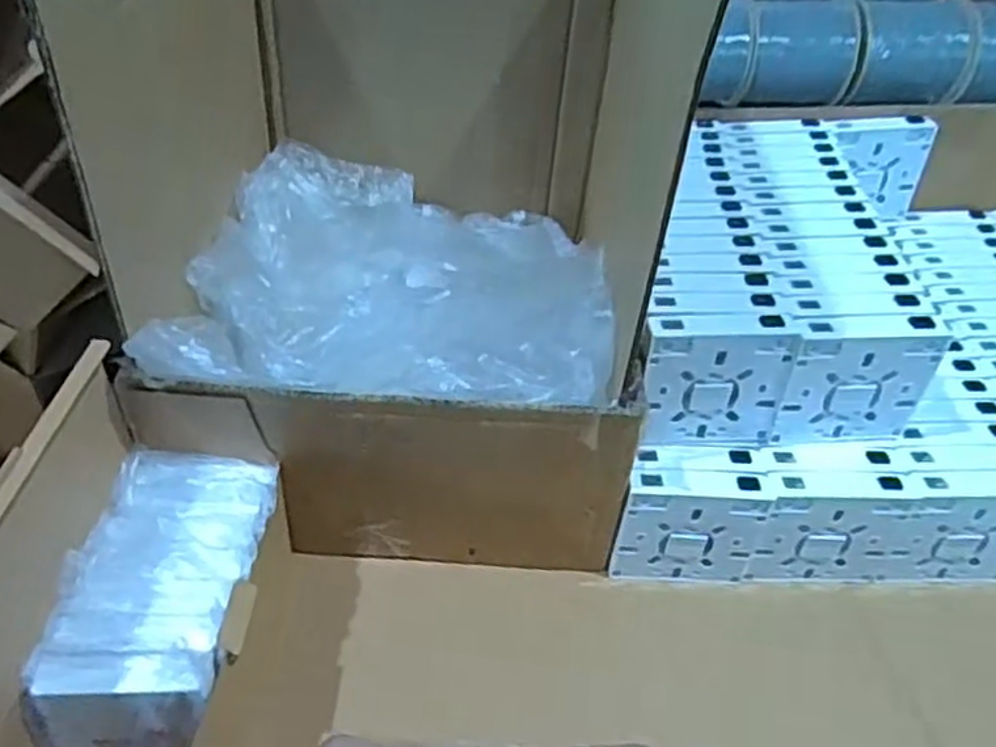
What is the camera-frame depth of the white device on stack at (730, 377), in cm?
50.6
